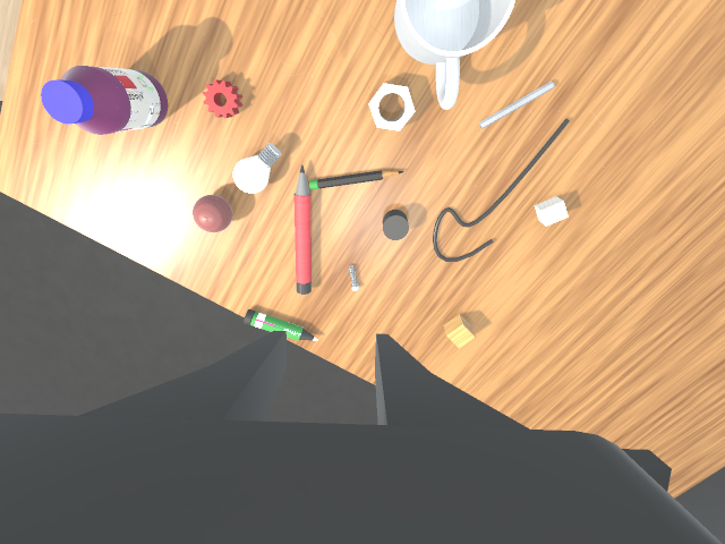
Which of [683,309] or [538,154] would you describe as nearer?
[538,154]

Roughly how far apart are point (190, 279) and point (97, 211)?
0.123m

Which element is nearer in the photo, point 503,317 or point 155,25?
point 155,25

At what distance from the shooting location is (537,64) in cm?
35.7

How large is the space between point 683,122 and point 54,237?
5.740ft

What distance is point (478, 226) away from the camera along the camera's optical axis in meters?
0.426

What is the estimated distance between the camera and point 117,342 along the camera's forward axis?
1586mm

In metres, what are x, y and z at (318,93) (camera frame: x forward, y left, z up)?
(0.375, 0.042, 0.173)

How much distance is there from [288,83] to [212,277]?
0.236m

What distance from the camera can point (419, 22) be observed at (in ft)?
1.127

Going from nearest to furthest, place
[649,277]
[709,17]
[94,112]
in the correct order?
[94,112] < [709,17] < [649,277]

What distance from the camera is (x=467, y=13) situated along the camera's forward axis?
33.9cm

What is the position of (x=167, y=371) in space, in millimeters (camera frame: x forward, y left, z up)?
(1640, 829, -421)

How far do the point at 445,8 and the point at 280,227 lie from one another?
0.263m

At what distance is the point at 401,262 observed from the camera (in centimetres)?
44.8

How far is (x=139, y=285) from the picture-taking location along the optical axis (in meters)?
1.465

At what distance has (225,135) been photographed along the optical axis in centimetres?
39.5
